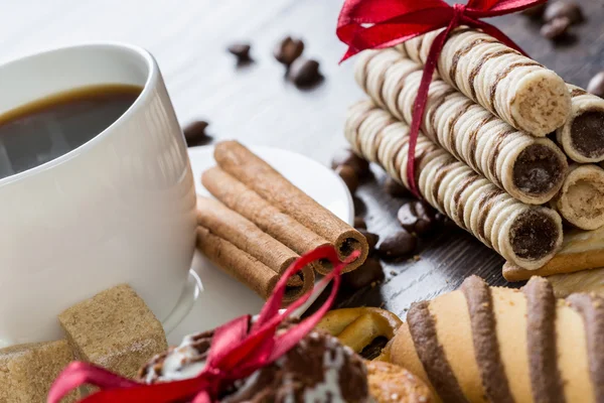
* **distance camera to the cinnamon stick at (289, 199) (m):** 0.463
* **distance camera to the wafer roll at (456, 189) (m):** 0.443
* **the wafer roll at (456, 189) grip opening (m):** 0.017
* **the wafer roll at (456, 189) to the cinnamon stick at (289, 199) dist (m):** 0.059
